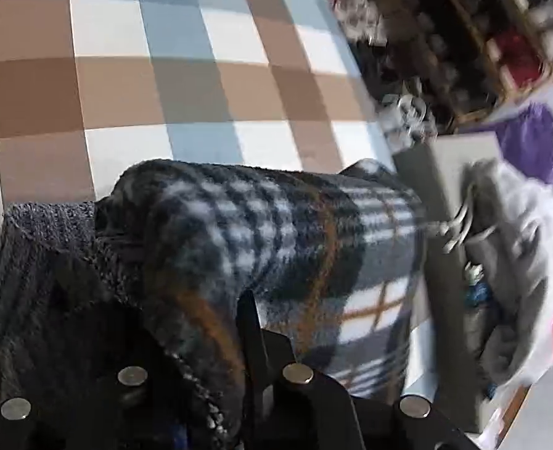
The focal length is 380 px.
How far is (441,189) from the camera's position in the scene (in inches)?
16.71

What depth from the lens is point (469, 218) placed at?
1.362ft

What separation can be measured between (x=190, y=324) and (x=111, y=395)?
2.5cm

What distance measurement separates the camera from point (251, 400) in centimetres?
8.2

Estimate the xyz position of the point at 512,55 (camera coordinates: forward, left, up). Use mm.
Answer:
(1043, -841, 554)

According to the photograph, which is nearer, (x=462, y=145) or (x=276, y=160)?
(x=276, y=160)

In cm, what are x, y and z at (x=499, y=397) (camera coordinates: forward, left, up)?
(40.8, -30.4, -22.5)

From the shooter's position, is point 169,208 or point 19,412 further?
point 169,208

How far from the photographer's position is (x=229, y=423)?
0.263 feet

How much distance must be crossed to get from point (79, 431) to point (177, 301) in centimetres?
4.0

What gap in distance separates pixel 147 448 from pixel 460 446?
0.07 m

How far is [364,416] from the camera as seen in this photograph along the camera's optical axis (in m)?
0.08

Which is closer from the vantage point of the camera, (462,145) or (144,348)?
(144,348)

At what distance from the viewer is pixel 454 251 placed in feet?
1.34

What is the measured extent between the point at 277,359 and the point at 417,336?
361 millimetres

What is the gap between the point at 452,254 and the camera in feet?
1.35

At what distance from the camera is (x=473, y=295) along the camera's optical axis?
388mm
